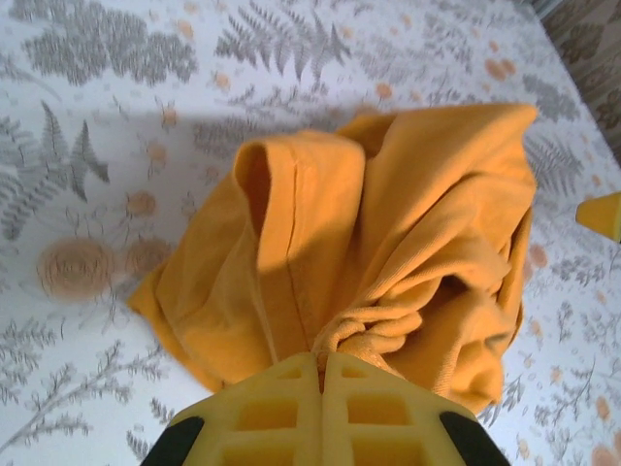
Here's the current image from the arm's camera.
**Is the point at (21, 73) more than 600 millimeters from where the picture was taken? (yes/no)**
no

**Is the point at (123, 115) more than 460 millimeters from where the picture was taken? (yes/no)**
no

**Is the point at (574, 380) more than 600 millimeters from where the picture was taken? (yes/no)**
no

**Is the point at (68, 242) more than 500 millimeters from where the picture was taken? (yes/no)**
no

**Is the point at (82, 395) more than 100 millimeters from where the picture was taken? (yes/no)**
yes

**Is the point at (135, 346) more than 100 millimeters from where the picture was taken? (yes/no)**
yes

